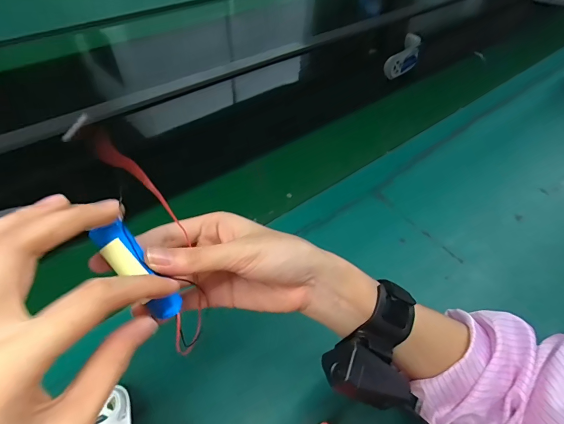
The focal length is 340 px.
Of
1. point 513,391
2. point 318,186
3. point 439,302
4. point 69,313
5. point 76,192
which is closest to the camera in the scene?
point 69,313

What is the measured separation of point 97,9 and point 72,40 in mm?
165

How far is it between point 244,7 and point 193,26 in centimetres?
25.2

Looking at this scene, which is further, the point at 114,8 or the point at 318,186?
the point at 114,8

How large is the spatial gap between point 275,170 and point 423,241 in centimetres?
29.4

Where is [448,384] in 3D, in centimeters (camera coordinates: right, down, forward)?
(13.5, 13.9, 27.4)

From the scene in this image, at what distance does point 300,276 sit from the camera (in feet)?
0.792

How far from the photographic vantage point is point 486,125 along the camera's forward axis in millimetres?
824

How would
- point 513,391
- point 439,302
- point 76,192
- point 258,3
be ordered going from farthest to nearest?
point 258,3 > point 76,192 > point 439,302 > point 513,391

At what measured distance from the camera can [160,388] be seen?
334 millimetres

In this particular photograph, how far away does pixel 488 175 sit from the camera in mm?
850

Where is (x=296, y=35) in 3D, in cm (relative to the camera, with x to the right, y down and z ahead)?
(7.7, -96.9, 185.8)

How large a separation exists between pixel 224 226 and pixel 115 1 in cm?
156.1

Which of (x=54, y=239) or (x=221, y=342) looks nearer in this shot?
(x=54, y=239)

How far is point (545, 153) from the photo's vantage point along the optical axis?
69.1cm

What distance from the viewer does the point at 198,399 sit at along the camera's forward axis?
0.336 metres

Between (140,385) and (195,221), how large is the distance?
20.2cm

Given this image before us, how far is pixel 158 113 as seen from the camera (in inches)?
74.88

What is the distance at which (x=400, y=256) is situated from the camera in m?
0.519

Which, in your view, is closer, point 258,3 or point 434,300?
point 434,300

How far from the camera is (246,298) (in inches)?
10.04

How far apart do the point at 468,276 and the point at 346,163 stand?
11.51 inches

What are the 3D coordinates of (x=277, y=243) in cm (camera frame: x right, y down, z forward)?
(-0.3, 2.2, 23.6)
